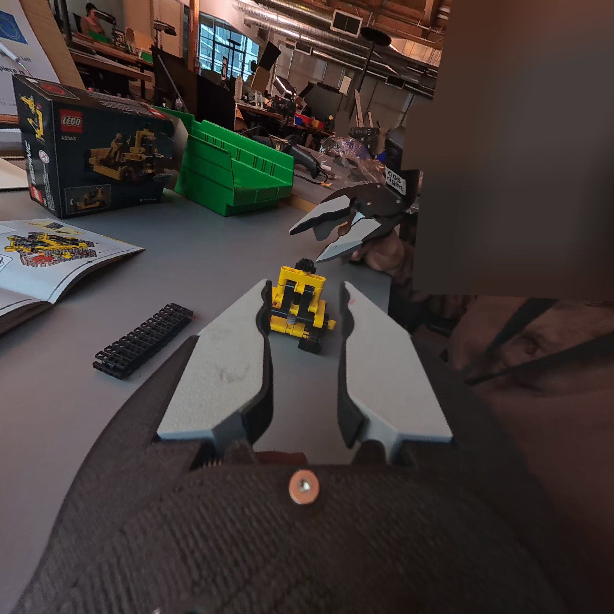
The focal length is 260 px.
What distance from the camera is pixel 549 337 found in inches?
9.35

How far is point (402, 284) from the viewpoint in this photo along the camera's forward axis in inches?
18.36

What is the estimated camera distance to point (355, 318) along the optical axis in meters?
0.101

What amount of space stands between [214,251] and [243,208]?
0.556 ft

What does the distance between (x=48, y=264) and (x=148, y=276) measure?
7.3 centimetres

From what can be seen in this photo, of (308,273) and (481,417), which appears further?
(308,273)

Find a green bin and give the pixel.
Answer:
(232, 169)

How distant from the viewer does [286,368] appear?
22.5 centimetres

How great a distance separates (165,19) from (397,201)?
741.8 cm

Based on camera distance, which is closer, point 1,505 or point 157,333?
point 1,505

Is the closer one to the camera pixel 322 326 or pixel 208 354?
pixel 208 354

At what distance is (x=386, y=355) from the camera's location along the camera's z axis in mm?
85

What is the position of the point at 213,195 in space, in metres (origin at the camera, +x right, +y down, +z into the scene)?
(-0.156, -0.186, 0.431)

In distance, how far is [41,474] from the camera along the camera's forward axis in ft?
0.415

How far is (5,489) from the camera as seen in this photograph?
0.119 m

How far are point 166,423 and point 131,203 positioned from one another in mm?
412

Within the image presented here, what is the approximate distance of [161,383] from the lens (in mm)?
75

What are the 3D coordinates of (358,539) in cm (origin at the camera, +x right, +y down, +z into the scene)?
(0.9, 3.9, 4.3)
